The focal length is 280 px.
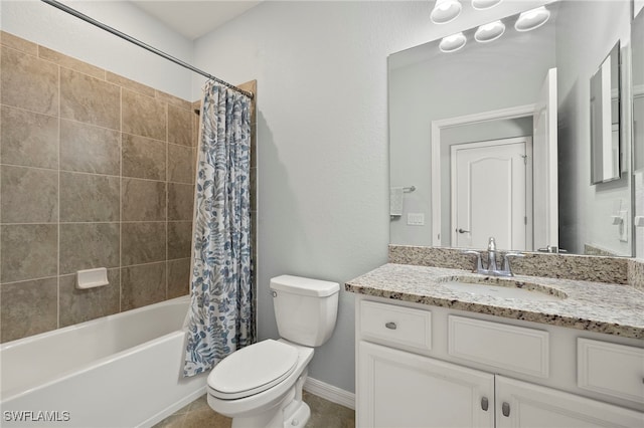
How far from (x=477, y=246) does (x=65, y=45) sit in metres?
2.70

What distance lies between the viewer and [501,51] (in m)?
1.30

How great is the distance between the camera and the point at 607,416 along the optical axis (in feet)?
2.40

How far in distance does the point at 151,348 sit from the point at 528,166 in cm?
212

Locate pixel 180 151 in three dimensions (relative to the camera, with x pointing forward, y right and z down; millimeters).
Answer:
(2432, -1231, -548)

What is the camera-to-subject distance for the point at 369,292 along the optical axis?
1.05 m

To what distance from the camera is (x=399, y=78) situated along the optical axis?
1524 mm

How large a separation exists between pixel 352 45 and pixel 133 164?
177cm

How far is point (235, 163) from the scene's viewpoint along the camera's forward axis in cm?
190

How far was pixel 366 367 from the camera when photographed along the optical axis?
1090 millimetres

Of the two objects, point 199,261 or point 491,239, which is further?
point 199,261

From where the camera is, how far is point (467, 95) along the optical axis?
1381 mm

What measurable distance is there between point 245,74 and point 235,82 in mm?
104

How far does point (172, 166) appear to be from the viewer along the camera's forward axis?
236cm

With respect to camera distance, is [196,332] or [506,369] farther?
[196,332]

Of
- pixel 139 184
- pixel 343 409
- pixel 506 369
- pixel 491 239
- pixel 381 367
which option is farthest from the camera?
pixel 139 184

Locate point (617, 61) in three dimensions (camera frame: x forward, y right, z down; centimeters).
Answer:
(107, 113, -58)

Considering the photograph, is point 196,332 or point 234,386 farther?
point 196,332

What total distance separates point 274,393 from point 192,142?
2.16 m

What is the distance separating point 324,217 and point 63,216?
1622 mm

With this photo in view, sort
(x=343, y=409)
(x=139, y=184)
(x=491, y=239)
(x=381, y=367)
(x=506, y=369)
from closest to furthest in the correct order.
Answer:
(x=506, y=369)
(x=381, y=367)
(x=491, y=239)
(x=343, y=409)
(x=139, y=184)

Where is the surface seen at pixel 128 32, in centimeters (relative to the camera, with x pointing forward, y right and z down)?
(206, -143, -134)

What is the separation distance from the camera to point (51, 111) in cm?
169
